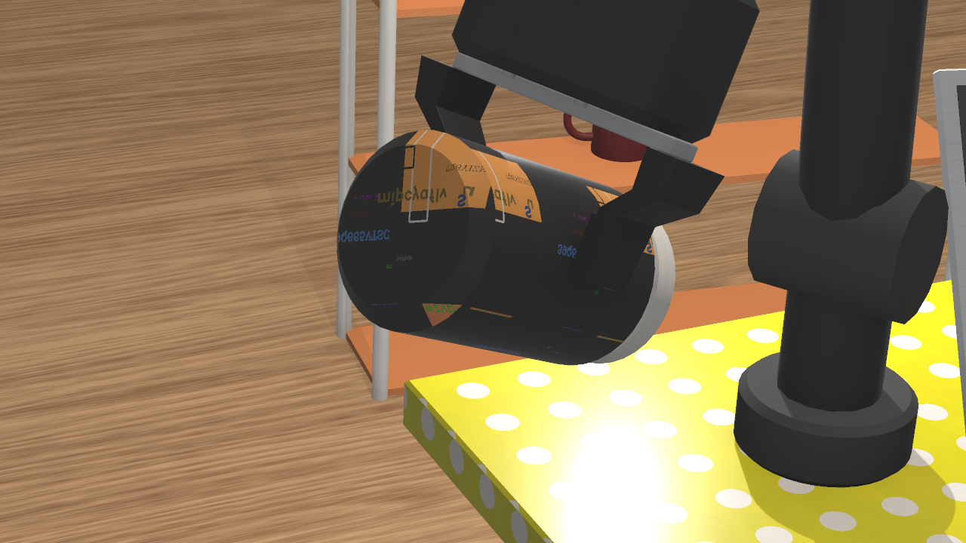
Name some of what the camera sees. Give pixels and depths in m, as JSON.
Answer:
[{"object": "jar", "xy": [490, 254], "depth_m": 0.652}]

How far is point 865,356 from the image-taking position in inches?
39.66

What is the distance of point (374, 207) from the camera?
0.68 m

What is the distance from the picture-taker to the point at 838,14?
92.5 cm

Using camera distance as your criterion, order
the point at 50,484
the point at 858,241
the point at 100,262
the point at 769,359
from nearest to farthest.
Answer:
the point at 858,241 < the point at 769,359 < the point at 50,484 < the point at 100,262

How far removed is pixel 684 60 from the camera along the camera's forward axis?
0.67 meters

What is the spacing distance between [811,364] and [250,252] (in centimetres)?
175.7

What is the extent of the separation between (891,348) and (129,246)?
5.569 ft

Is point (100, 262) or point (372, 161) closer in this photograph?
point (372, 161)

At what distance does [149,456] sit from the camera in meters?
2.21

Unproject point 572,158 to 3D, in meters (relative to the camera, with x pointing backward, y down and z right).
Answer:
(-2.411, -0.134, 0.106)

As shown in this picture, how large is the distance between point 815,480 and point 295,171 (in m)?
2.01

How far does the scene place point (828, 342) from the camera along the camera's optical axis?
1.00 meters

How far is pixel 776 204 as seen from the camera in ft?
3.25

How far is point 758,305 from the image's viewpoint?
102.22 inches

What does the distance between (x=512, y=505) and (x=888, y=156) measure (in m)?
0.25

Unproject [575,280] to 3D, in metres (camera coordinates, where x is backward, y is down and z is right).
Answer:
(-0.689, 0.003, 0.031)

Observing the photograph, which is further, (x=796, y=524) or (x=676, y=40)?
(x=796, y=524)
